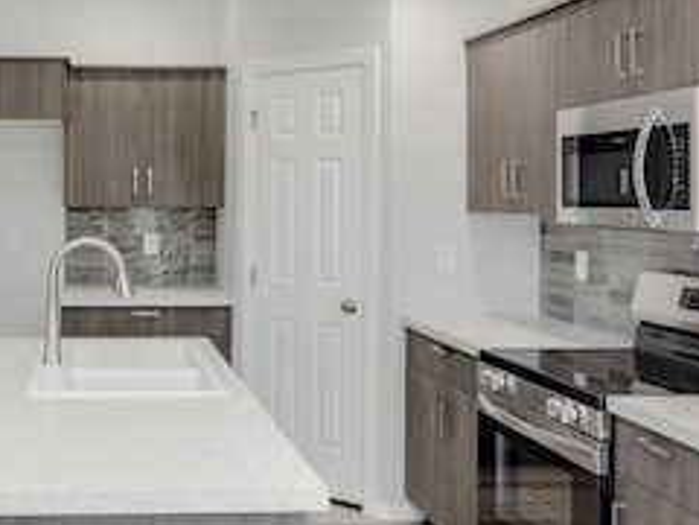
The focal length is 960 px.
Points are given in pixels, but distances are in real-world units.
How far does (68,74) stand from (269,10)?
110cm

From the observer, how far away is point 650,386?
2.87 m

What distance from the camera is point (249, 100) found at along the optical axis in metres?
4.56

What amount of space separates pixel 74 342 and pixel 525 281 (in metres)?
2.15

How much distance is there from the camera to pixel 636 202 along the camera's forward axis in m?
3.06

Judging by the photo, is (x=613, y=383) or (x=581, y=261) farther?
(x=581, y=261)

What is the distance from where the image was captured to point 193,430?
6.81 ft

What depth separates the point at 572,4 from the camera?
3.41m

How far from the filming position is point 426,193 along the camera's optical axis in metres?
4.25

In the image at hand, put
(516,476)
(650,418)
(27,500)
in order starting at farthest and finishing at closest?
(516,476)
(650,418)
(27,500)

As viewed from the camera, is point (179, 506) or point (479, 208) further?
point (479, 208)

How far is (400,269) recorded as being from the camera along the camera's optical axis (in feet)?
13.9

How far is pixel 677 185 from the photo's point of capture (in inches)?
112

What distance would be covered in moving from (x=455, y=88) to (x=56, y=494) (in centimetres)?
306

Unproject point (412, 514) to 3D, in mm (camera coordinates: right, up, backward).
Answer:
(229, -1057, -4307)

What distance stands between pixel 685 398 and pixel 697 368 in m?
0.42

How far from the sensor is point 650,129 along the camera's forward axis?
2.92 metres

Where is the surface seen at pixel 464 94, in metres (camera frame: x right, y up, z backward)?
(0.46, 0.72, -4.28)

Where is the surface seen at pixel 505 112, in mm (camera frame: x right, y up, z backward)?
(572, 587, -3913)

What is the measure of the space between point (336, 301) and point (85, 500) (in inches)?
110

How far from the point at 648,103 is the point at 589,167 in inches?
14.9

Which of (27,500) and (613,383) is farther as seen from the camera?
(613,383)

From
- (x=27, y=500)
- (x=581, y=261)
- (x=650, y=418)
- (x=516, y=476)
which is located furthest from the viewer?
(x=581, y=261)
